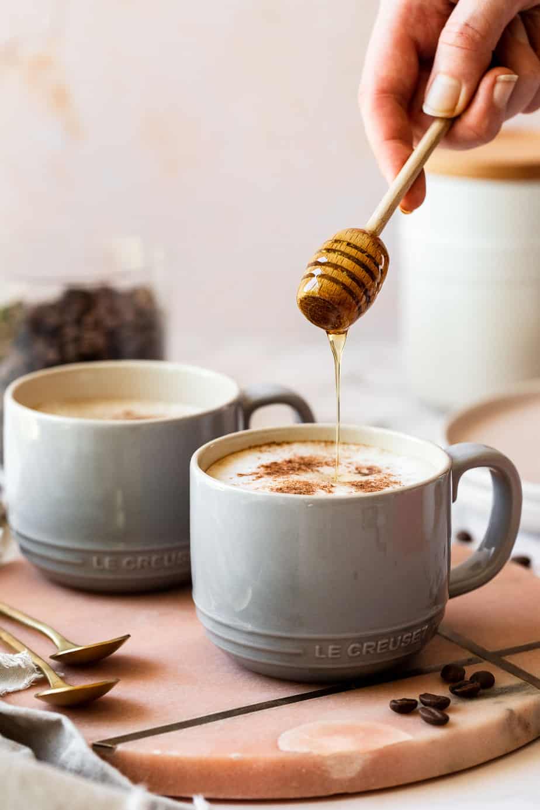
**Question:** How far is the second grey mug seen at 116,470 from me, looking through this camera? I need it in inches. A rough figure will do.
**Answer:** 27 inches

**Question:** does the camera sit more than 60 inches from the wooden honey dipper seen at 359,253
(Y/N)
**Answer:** N

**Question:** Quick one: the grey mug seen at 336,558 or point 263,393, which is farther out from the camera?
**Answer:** point 263,393

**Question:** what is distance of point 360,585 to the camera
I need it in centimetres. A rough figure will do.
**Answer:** 60 centimetres

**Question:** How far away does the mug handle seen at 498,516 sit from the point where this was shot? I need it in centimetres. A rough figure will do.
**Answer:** 66 centimetres

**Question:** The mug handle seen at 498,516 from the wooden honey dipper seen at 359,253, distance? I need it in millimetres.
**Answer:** 118 millimetres

